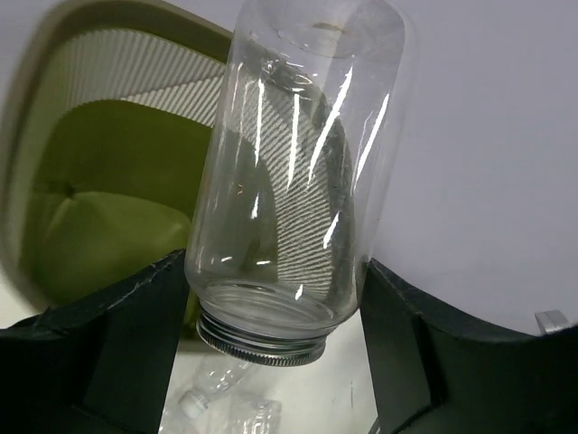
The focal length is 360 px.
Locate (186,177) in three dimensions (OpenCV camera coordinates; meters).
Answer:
(-0.125, -0.052, 0.431)

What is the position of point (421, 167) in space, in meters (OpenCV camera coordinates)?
(0.239, -0.095, 0.640)

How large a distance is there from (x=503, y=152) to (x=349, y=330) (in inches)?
15.91

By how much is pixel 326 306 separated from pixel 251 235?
40mm

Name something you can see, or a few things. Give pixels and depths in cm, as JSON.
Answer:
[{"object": "jar", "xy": [298, 163], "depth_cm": 14.4}]

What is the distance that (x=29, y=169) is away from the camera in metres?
0.25

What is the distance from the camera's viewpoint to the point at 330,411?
1.931 ft

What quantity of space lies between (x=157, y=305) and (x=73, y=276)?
358 millimetres

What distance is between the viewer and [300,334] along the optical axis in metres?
0.13

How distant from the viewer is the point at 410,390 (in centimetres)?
8.4

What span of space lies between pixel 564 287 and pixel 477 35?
43.6cm

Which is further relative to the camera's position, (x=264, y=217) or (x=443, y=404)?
(x=264, y=217)

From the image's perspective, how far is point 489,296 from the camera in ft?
2.25

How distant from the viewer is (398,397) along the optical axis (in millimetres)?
92

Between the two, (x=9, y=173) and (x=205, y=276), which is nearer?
(x=205, y=276)

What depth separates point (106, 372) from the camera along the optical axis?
0.08 metres

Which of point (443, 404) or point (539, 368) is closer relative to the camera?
point (539, 368)

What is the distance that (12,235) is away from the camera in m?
0.23
